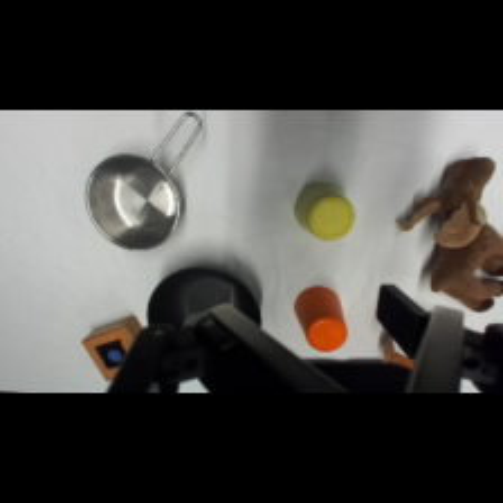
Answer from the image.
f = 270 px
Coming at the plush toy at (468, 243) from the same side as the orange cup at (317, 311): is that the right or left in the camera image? left
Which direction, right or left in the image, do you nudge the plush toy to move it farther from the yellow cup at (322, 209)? right
